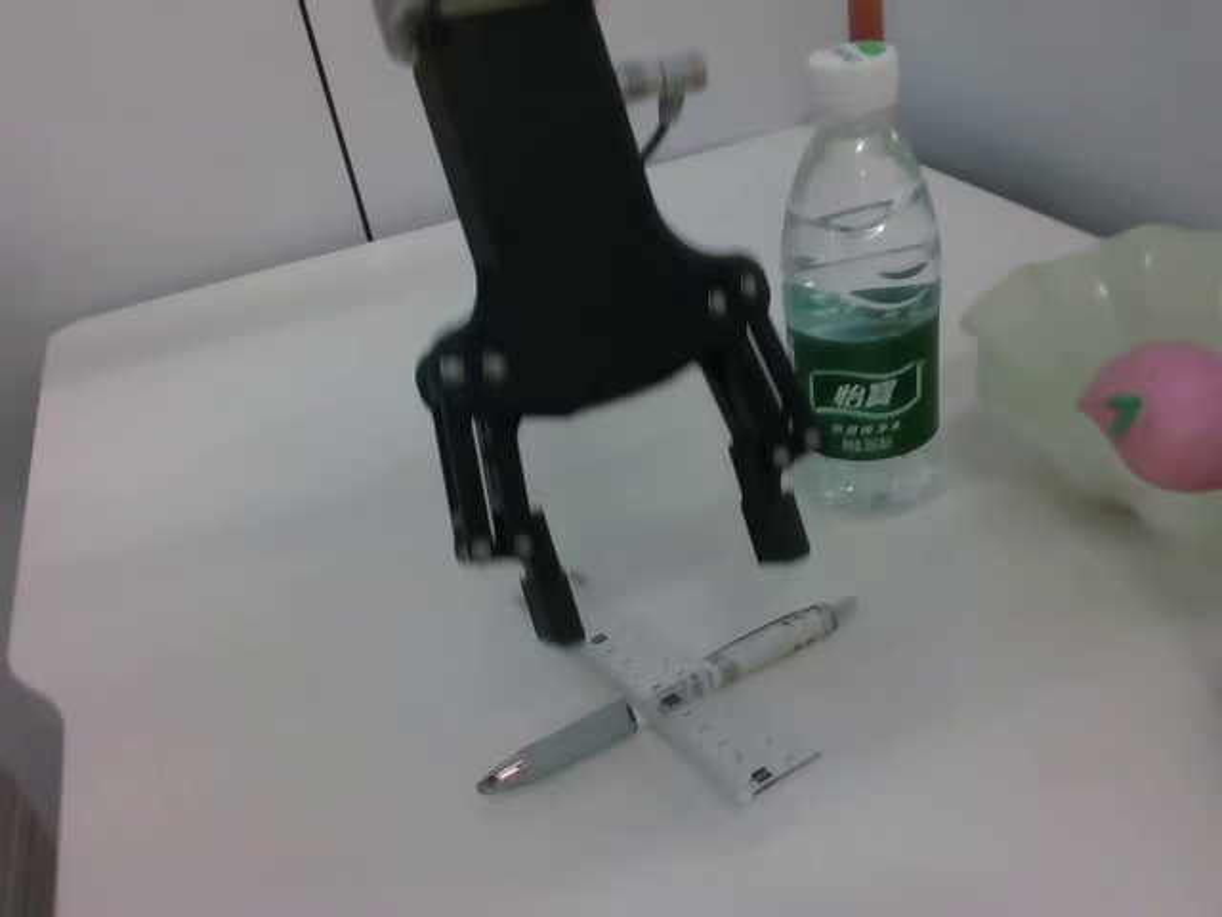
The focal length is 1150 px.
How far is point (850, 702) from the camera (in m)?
0.390
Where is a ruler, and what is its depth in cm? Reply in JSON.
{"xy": [736, 747], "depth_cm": 36.8}
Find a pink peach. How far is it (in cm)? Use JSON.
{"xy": [1156, 409], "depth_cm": 42.4}
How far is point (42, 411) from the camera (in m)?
0.686
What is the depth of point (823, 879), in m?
0.333
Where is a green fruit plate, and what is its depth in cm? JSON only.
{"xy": [1041, 335], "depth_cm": 51.2}
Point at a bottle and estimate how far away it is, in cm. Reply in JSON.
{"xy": [863, 325], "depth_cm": 43.2}
